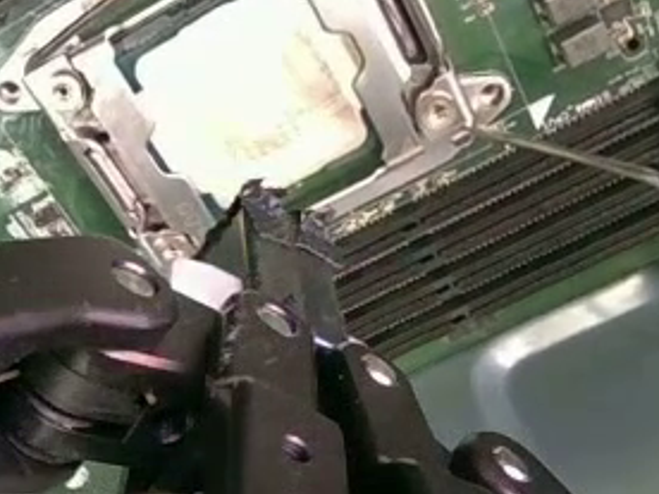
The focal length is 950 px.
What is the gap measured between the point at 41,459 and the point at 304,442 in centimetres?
3.1

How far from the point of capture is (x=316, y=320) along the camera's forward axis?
0.13 m

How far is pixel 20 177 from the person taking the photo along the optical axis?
0.22 metres

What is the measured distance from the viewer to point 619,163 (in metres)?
0.23

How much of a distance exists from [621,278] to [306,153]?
9.2 cm

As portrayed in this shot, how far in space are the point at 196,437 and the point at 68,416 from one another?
1.7 centimetres

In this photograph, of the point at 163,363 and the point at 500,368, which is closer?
the point at 163,363

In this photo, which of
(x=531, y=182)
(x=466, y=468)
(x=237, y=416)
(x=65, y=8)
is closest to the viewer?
(x=237, y=416)

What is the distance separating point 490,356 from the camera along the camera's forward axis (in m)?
0.25

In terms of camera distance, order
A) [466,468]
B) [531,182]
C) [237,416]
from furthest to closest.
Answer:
[531,182], [466,468], [237,416]

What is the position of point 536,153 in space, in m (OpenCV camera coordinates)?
(0.047, -0.021, 0.228)

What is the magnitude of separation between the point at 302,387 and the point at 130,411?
0.067 feet

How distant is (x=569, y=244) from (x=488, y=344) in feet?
0.11

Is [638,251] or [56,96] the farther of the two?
[638,251]

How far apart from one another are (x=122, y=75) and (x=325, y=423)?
0.13m

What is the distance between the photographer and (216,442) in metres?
0.09

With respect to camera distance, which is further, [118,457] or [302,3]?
[302,3]

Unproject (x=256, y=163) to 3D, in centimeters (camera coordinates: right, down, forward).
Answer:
(-1.7, -1.9, 21.7)

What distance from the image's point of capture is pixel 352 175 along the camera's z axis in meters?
0.23

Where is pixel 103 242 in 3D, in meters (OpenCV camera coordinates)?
(-0.027, -0.001, 0.113)

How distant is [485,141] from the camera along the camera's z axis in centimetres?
23.0

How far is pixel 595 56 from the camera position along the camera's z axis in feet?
0.73

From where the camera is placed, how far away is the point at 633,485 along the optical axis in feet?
0.68
